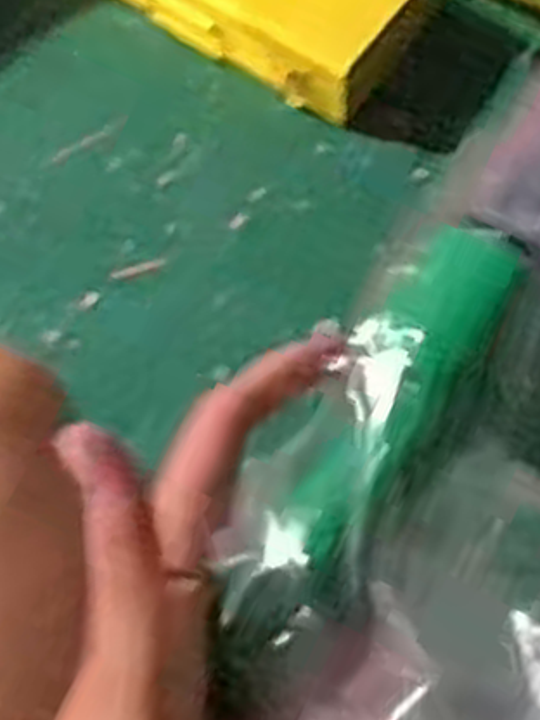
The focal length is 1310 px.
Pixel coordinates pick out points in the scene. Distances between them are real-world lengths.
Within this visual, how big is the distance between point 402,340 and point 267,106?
740 millimetres

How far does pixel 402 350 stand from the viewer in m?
0.384

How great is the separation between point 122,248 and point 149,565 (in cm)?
73.4

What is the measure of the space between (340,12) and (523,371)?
2.434 ft

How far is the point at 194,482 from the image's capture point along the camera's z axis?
0.403 m

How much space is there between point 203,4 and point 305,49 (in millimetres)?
108

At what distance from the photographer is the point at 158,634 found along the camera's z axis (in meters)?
0.362

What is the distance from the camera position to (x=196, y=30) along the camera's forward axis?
3.673 ft

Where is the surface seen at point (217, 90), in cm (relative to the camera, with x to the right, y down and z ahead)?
(-4.6, -22.7, 109.7)

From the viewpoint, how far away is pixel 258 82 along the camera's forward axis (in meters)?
1.106

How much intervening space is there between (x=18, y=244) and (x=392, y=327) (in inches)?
28.90

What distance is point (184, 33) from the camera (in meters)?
1.124

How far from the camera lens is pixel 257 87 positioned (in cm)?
109.8

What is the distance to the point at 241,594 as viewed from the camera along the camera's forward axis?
379 millimetres

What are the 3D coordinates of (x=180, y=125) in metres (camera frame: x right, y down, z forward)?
(-0.076, -0.197, 1.097)

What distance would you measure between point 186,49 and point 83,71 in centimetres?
9.0

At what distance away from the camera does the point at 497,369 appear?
38.9 centimetres

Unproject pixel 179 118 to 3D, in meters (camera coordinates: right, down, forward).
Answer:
(-0.077, -0.203, 1.099)
